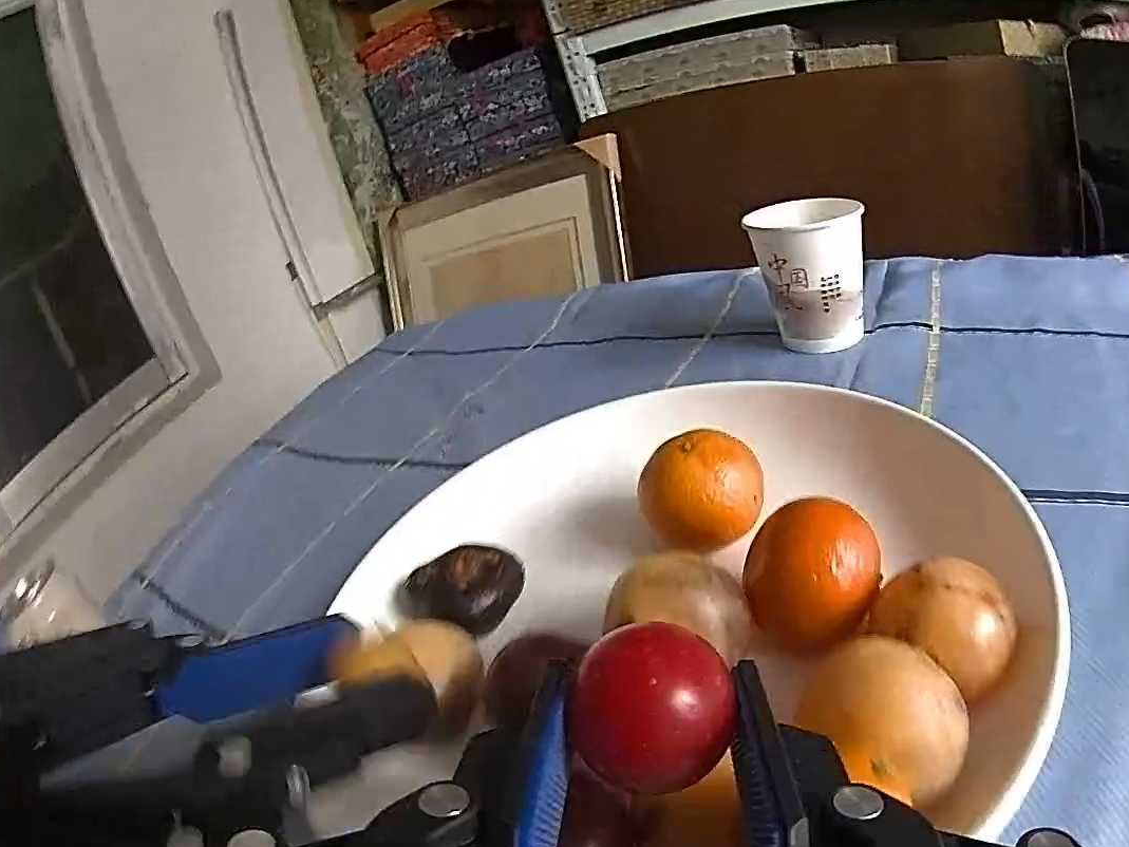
<question>Which of the white paper cup at (809, 245) or the red tomato at (651, 712) survives longer if the picture is cropped upward from its bottom?</question>
<answer>the white paper cup</answer>
<question>If pixel size alone were used to judge real size, would that method underestimate or overestimate the white paper cup at (809, 245) relative to the red tomato at (651, 712)?</question>
<answer>underestimate</answer>
<question>In a smallest-to-largest lineup, would putting the red tomato at (651, 712) after the white paper cup at (809, 245) be a mistake?</question>
<answer>yes</answer>
<question>Cutting a taut straight cable from the camera to each object, which object, the red tomato at (651, 712) or the white paper cup at (809, 245), gets the shorter cable?</question>
<answer>the red tomato</answer>
<question>Is the statement that the white paper cup at (809, 245) outsizes the red tomato at (651, 712) in real life untrue?</question>
<answer>no</answer>
